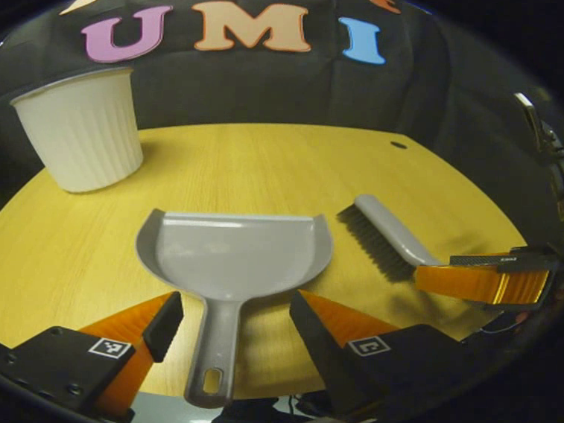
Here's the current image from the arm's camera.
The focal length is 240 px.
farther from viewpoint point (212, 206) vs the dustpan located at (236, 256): Point (212, 206)
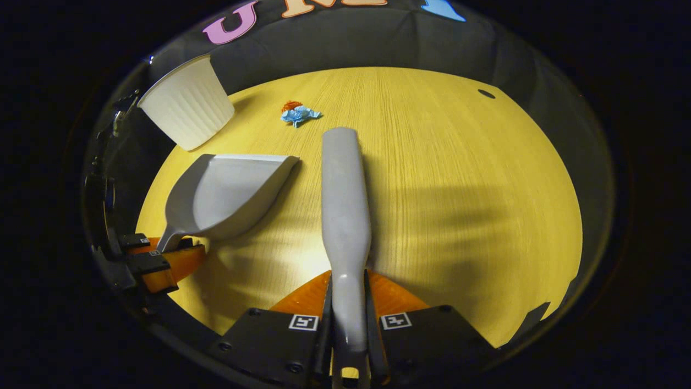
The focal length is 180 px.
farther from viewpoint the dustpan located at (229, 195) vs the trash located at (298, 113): The trash
